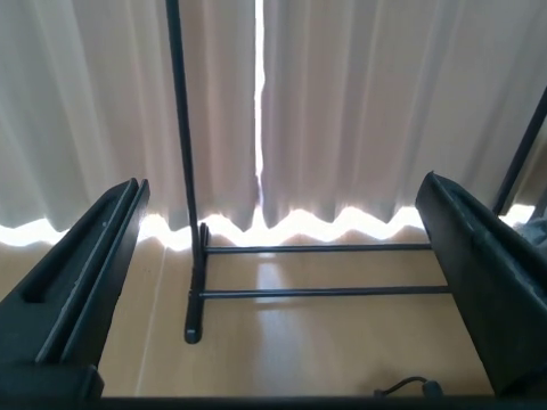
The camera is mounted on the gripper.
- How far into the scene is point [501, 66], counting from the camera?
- Roughly 869 mm
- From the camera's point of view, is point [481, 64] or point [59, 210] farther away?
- Point [59, 210]
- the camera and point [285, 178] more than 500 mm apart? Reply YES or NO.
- YES
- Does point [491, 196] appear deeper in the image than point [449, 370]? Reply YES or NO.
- YES
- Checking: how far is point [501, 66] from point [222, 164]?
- Roughly 701 mm
